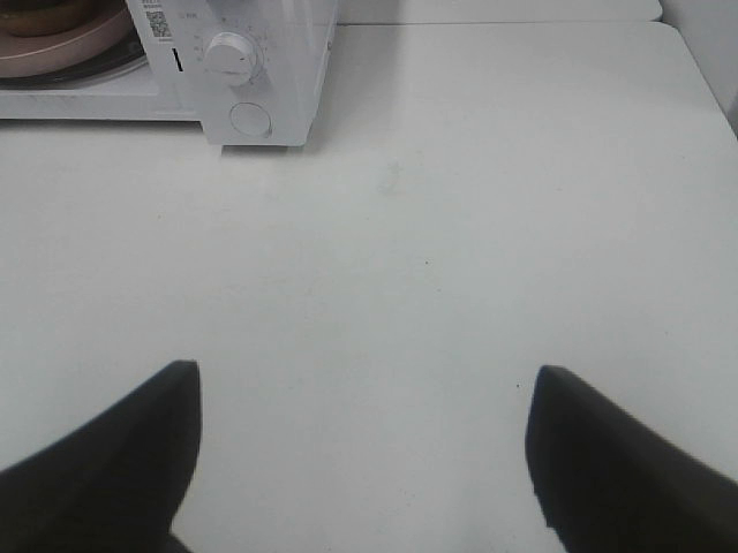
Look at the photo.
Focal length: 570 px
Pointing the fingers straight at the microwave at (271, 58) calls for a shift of 2.7 inches left and 2.2 inches up.
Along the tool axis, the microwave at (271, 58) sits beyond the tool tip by 14.8 inches.
